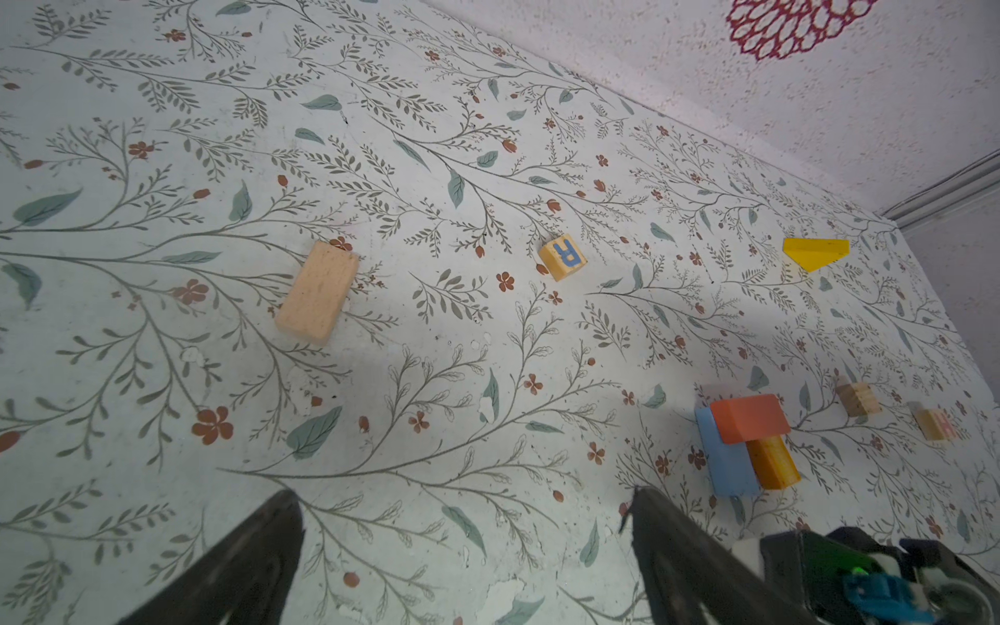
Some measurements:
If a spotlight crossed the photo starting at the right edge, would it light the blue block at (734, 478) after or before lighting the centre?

before

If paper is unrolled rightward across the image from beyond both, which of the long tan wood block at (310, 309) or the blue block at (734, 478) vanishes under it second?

the blue block

